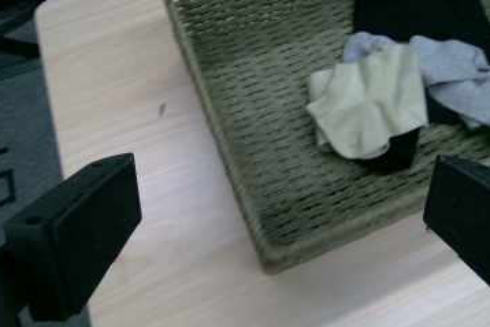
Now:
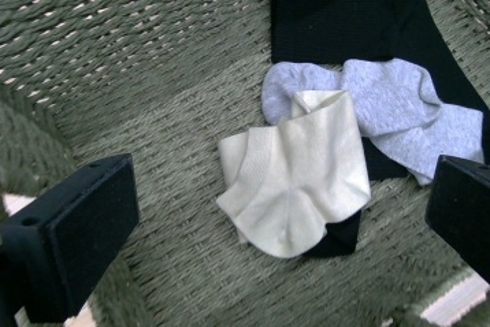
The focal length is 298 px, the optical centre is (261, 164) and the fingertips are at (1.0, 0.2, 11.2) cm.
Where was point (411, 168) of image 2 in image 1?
[462, 114]
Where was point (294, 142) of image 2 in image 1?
[372, 69]
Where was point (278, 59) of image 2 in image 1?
[359, 30]
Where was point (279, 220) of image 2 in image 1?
[353, 128]
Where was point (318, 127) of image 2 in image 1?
[392, 59]
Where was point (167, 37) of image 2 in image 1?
[279, 5]
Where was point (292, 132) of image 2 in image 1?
[371, 63]
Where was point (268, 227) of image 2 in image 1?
[343, 133]
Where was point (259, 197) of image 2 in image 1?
[341, 105]
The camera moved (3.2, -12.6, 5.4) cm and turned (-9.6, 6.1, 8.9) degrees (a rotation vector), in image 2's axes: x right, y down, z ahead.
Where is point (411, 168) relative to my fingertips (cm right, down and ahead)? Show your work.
Same point in image 1: (462, 114)
Lens distortion: small
With the camera's turn undone = (462, 114) rotated by (9.6, -6.1, -8.9) degrees = (414, 37)
Shift in y = 37 - 168 = -131 px
Pixels from centre = 37 - 164 = -127 px
Depth = (focal length × move down - pixels from centre × move ahead) / shift = (298 × (-12.6) - (-127) × 5.4) / (-131) = (-3754.8 - (-685.8)) / (-131) = -3069 / (-131) = 23.4 cm
Right of the camera = (x - centre x) × depth / focal length = (411 - 261) × 23.4 / 298 = 11.8 cm
Down from the camera = (y - centre y) × depth / focal length = (168 - 164) × 23.4 / 298 = 0.3 cm
Offset = (right, down, depth) - fingertips = (11.8, 0.3, 23.4) - (1.0, 0.2, 11.2) = (10.8, 0.1, 12.2) cm
Between the fingers? no
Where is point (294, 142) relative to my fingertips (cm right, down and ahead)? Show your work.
Same point in image 1: (372, 69)
Lens distortion: small
With the camera's turn undone = (372, 69) rotated by (9.6, -6.1, -8.9) degrees = (324, 0)
Shift in y = 0 - 142 = -142 px
Pixels from centre = 0 - 164 = -164 px
Depth = (focal length × move down - pixels from centre × move ahead) / shift = (298 × (-12.6) - (-164) × 5.4) / (-142) = (-3754.8 - (-885.6)) / (-142) = -2869.2 / (-142) = 20.2 cm
Right of the camera = (x - centre x) × depth / focal length = (294 - 261) × 20.2 / 298 = 2.2 cm
Down from the camera = (y - centre y) × depth / focal length = (142 - 164) × 20.2 / 298 = -1.5 cm
Offset = (right, down, depth) - fingertips = (2.2, -1.5, 20.2) - (1.0, 0.2, 11.2) = (1.2, -1.7, 9.0) cm
Between the fingers? no
